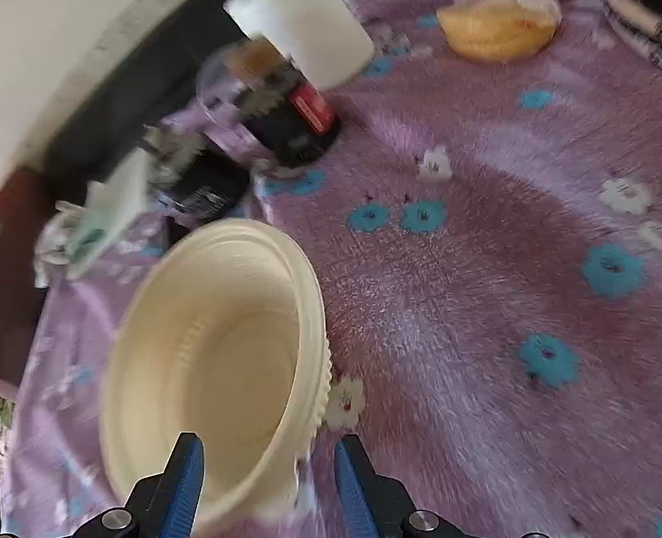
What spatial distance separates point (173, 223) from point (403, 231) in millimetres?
209

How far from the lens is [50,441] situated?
290mm

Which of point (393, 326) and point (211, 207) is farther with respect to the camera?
point (211, 207)

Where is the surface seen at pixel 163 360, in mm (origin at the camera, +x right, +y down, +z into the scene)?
(-94, 50, 205)

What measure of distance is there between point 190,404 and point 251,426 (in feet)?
0.155

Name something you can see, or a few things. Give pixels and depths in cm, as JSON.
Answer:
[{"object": "cream ribbed plastic bowl", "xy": [221, 347], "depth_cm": 21.2}]

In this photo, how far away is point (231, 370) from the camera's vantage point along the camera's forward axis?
202 mm

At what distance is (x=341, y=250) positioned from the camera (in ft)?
0.695

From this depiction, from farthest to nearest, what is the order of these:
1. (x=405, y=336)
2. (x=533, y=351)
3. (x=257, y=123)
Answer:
(x=257, y=123) > (x=405, y=336) > (x=533, y=351)

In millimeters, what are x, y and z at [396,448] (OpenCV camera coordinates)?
(28, 69, 144)

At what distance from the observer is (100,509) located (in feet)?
0.688

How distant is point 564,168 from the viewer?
16.4 cm

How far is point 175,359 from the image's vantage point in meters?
0.208

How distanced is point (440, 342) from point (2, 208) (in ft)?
5.724

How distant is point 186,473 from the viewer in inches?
3.40

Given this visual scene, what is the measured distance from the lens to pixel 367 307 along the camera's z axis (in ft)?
0.608

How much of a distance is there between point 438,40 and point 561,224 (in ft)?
0.682

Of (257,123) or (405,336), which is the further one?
(257,123)
